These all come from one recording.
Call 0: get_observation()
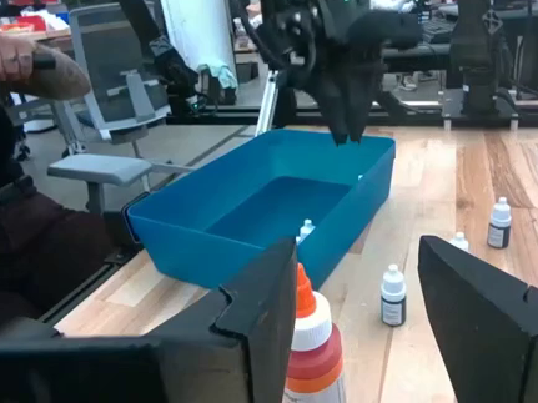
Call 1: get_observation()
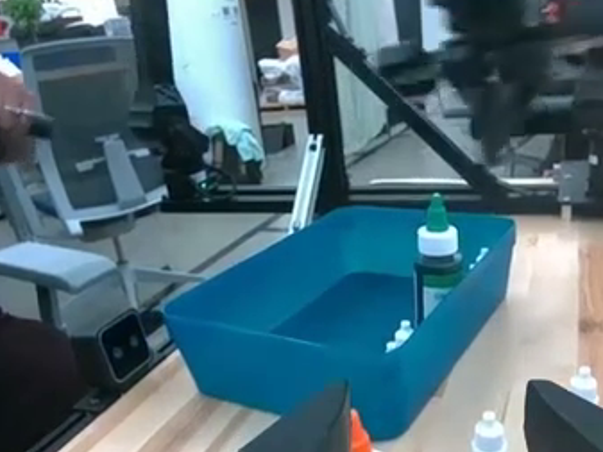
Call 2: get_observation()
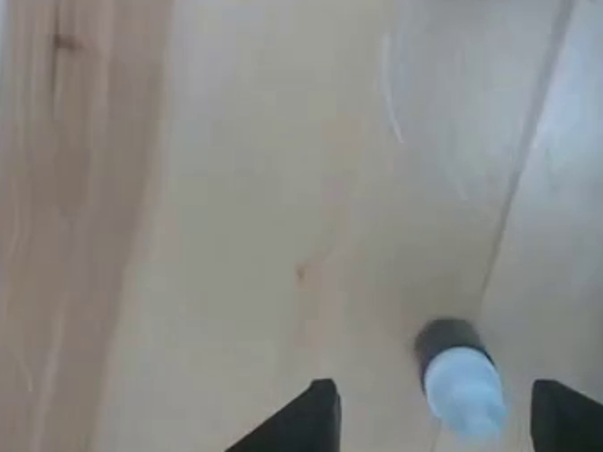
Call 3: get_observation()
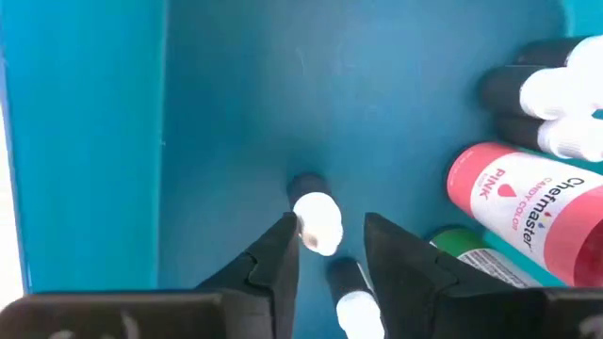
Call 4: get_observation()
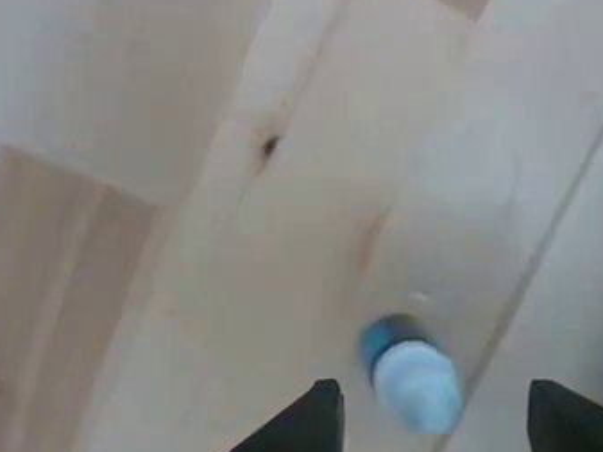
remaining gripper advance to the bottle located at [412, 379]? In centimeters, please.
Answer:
1.9
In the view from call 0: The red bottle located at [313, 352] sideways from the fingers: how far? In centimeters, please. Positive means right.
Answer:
-1.3
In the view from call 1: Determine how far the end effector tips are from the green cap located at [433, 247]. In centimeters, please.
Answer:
29.1
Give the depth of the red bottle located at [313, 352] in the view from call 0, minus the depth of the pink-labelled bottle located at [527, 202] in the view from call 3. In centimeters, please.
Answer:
9.2
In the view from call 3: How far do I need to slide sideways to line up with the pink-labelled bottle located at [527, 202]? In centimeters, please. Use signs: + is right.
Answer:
+6.6
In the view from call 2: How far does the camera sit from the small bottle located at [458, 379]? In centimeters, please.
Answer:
13.0
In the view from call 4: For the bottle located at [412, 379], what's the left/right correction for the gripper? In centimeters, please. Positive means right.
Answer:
-0.3
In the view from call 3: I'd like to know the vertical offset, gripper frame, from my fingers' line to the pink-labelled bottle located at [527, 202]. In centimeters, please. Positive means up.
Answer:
+1.0
